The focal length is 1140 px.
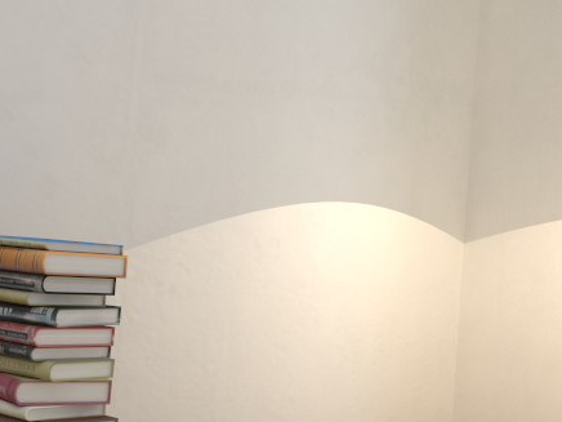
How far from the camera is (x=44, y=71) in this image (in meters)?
2.57

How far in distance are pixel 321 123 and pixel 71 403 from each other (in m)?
1.47

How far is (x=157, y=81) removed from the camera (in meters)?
2.84

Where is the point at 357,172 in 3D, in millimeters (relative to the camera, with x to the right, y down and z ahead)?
(235, -119, 3496)

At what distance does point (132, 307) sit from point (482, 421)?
1584mm

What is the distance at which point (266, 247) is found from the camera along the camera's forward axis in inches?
125

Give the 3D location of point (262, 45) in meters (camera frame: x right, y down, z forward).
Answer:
(-0.05, -0.46, 3.13)

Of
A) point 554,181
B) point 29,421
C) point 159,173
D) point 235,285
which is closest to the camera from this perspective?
point 29,421

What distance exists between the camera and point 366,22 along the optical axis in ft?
11.5

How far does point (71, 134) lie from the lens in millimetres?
2634

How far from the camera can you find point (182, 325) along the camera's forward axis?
294cm

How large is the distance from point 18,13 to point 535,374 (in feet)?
7.03

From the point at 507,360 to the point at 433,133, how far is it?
798mm

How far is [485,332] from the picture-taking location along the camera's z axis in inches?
154

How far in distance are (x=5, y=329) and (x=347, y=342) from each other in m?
1.58

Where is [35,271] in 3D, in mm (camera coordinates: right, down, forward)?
(-436, 107, 2041)

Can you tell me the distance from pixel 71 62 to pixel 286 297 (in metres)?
1.00

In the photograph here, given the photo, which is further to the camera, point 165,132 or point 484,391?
point 484,391

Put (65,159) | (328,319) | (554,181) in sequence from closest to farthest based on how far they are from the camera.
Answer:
(65,159)
(328,319)
(554,181)

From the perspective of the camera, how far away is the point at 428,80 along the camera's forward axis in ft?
12.4

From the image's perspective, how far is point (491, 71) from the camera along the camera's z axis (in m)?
3.97

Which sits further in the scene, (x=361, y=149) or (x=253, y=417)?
(x=361, y=149)

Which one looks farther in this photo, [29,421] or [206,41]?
[206,41]
